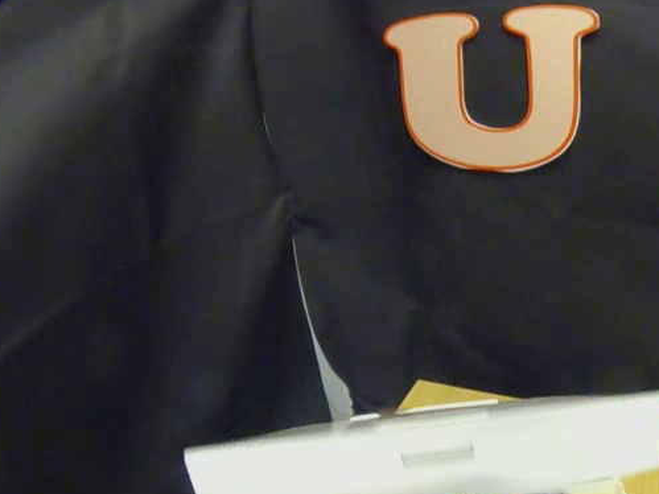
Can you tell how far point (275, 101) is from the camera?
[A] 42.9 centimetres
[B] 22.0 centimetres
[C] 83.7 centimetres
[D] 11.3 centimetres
[C]
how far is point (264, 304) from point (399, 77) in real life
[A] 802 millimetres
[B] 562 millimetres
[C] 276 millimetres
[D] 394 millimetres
[B]
